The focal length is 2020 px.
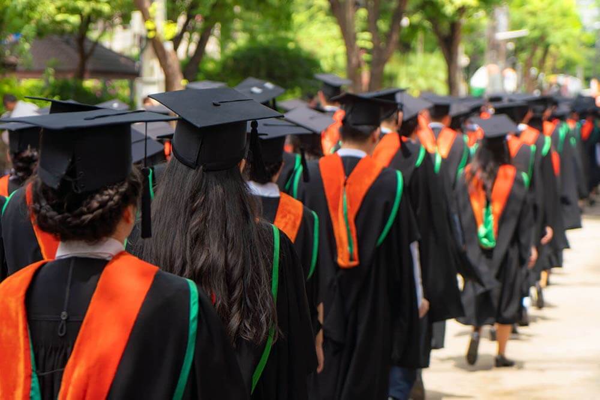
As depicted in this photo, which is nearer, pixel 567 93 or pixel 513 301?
pixel 513 301

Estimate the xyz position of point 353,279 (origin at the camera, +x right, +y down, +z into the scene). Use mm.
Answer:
(277, 416, 10525)

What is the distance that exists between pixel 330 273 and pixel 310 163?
81cm

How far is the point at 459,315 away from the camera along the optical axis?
1202 cm

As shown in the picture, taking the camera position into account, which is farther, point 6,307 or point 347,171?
point 347,171

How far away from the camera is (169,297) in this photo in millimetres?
5013

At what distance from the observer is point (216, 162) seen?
614 cm

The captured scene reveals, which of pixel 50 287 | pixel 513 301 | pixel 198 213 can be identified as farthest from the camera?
pixel 513 301

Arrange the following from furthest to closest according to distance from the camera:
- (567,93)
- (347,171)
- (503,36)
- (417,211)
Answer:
1. (567,93)
2. (503,36)
3. (417,211)
4. (347,171)

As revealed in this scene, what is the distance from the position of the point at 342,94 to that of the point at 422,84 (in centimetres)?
6414

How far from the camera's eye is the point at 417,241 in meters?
11.0

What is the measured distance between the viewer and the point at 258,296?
598 centimetres

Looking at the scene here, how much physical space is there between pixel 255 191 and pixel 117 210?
3197mm

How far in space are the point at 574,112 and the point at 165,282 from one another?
31399 millimetres

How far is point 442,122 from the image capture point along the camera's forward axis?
62.5ft

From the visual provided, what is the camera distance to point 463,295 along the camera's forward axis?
582 inches

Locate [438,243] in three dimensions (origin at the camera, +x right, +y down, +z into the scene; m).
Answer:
(0.83, 0.26, 12.11)

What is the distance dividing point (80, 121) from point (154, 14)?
648 inches

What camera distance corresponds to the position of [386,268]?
1063 cm

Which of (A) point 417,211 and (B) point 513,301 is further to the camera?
(B) point 513,301

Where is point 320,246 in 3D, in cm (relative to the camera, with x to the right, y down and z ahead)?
(10, 23, 1000)

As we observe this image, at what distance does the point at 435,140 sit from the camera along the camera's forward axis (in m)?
18.5

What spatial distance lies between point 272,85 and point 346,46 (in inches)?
675
